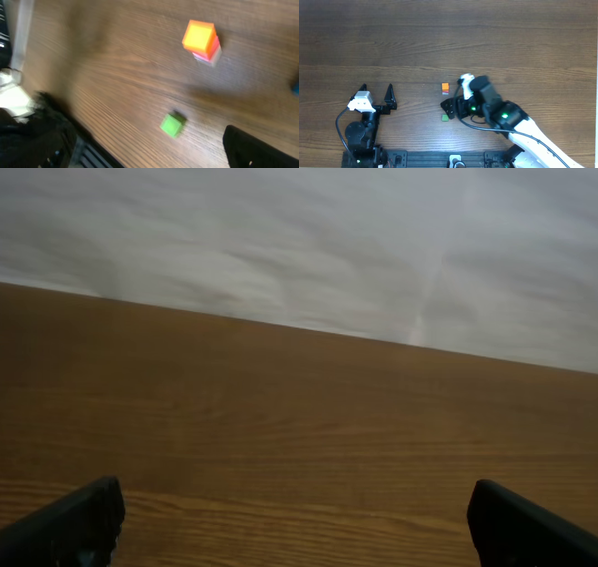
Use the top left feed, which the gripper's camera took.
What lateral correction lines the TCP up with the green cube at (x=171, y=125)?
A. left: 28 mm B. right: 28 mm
B. right: 28 mm
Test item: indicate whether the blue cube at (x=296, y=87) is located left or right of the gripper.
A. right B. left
A. right
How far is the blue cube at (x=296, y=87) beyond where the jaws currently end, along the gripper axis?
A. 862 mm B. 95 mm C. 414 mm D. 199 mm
B. 95 mm
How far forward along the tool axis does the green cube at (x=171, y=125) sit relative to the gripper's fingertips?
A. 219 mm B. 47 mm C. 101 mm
C. 101 mm
